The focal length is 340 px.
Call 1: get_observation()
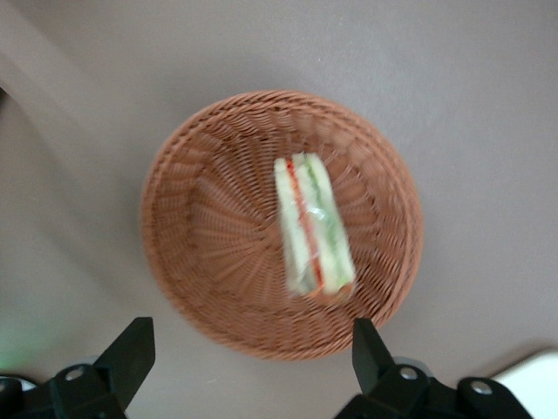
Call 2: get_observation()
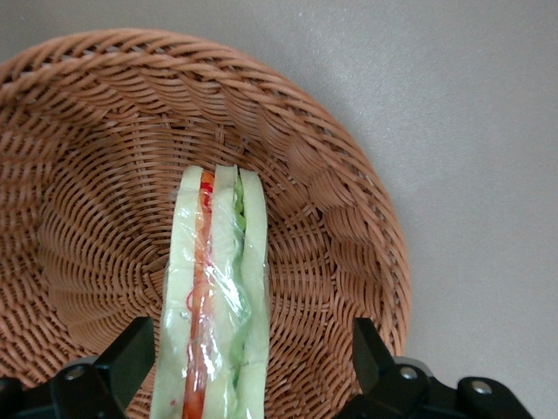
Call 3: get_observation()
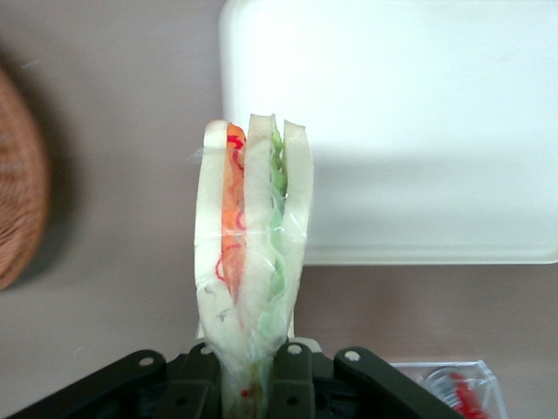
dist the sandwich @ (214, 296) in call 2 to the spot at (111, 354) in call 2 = 5.2 centimetres
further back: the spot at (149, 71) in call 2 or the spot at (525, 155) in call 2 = the spot at (525, 155) in call 2
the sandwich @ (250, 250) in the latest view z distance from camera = 12.0 centimetres
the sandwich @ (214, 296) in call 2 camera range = 15.9 centimetres
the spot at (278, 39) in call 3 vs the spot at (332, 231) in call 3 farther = the spot at (332, 231) in call 3
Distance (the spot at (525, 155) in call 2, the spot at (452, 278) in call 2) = 8.8 centimetres
